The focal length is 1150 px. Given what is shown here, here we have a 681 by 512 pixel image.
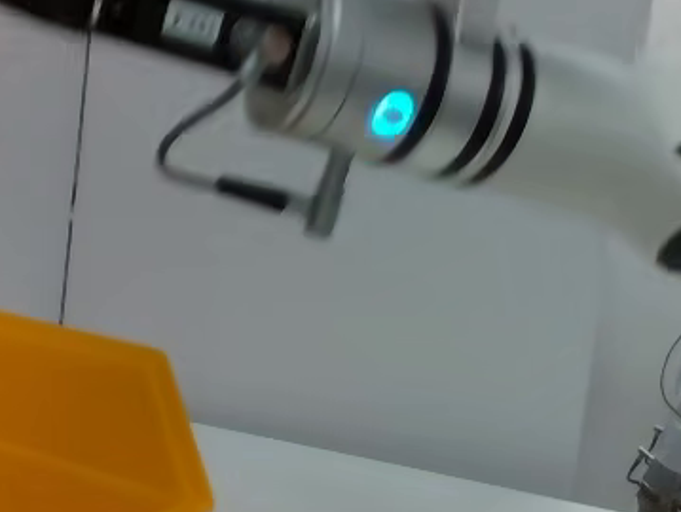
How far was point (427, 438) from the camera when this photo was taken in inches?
33.16

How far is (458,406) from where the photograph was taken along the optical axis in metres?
0.837

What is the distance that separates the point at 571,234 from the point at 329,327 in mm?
184

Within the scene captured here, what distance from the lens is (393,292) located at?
33.05 inches

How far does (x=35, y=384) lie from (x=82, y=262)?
14.33 inches

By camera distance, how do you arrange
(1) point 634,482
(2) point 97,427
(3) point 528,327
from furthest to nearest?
(1) point 634,482, (3) point 528,327, (2) point 97,427

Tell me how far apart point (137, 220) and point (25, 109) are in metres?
0.125

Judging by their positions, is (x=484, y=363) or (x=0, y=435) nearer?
(x=0, y=435)

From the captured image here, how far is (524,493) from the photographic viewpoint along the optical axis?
2.584ft

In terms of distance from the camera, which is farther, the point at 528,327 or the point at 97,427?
the point at 528,327

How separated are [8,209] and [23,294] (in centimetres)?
7.2

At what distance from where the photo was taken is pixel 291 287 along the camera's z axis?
0.851 m

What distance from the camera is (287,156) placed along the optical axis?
0.845m

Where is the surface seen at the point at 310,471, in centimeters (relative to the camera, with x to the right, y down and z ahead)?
(-2.0, 14.5, 77.1)

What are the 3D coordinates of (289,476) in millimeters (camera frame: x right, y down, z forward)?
(-33, 145, 751)

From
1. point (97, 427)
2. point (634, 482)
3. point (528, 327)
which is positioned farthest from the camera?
point (634, 482)

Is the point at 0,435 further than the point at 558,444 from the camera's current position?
No

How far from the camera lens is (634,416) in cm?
242.5

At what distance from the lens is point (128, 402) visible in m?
0.500

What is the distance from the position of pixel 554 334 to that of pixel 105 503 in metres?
0.412

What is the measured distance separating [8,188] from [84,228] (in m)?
0.098

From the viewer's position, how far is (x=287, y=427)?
857 mm

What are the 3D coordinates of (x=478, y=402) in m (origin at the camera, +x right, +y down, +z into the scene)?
(0.099, 0.106, 0.835)
